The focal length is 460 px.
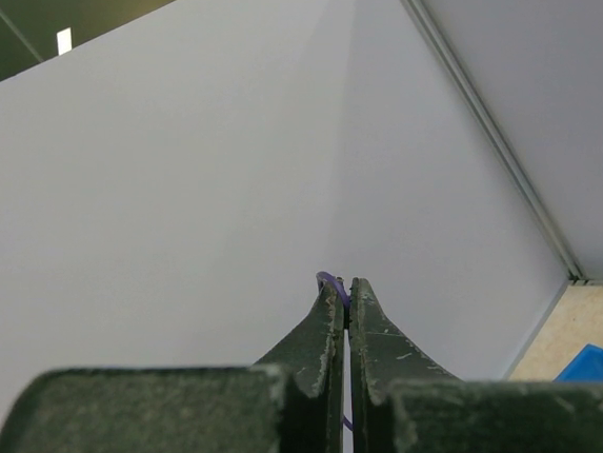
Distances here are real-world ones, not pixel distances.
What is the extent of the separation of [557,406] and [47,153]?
2.358 ft

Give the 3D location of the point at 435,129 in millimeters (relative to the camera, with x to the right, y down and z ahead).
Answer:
(282, -204, 932)

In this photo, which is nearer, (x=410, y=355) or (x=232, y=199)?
(x=410, y=355)

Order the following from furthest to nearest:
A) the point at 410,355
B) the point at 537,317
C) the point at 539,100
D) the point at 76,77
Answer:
the point at 537,317 > the point at 539,100 > the point at 76,77 > the point at 410,355

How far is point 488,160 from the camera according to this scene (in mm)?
988

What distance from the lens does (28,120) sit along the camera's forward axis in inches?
25.20

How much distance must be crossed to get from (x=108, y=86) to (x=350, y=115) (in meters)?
0.406

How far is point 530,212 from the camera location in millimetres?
1028

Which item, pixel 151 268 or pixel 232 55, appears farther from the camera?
pixel 232 55

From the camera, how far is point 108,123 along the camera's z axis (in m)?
0.680

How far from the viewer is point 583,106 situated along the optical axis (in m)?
0.806

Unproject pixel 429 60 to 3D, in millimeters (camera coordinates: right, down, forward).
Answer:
(275, -354, 948)

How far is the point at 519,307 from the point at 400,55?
24.04 inches

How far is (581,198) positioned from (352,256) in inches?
21.20

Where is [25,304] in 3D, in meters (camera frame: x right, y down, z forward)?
(-0.351, 0.101, 0.616)

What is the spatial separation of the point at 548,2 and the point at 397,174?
39.7 cm

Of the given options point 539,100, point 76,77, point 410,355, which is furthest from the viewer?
point 539,100

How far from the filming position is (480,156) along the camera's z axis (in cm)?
97.9

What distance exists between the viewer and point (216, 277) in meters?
0.720

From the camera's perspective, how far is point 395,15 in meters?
0.922

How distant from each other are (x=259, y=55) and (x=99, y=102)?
0.268 meters

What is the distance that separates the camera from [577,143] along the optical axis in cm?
86.0

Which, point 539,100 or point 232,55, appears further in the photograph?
point 539,100
